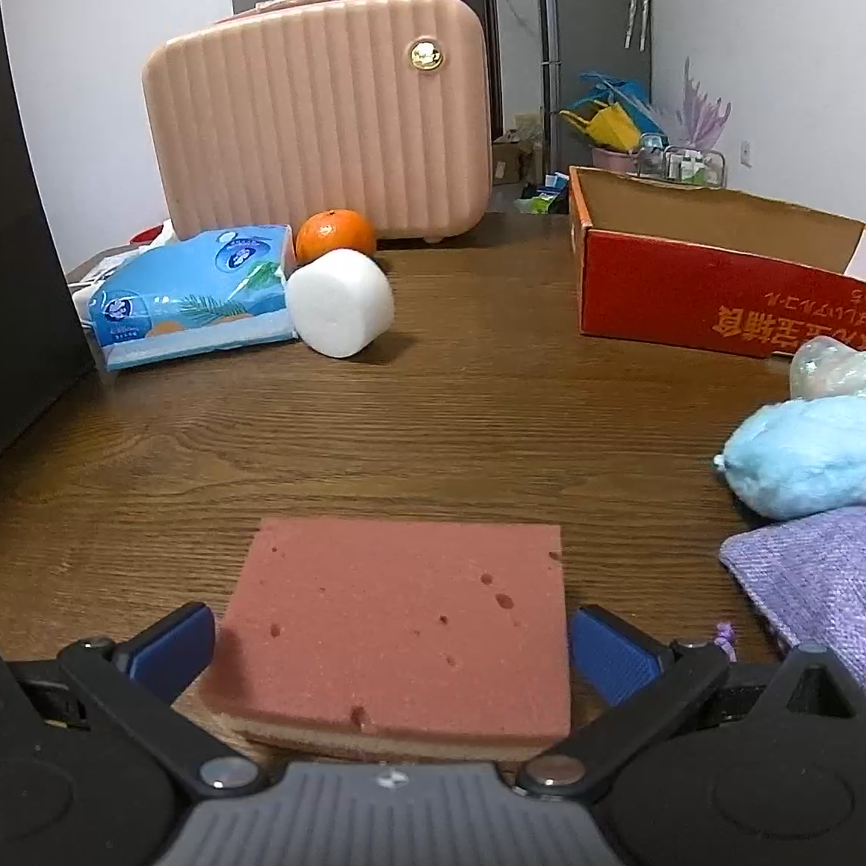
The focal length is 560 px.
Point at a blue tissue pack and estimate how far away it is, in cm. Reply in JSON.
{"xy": [212, 291], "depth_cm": 32.0}
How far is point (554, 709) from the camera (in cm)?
12.0
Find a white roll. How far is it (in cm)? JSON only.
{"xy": [341, 297], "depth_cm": 29.7}
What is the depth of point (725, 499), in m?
0.215
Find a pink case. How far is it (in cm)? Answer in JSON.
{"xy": [295, 108], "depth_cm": 39.1}
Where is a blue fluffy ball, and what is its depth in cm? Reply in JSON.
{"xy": [798, 459], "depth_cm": 16.0}
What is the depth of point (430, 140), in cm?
40.3
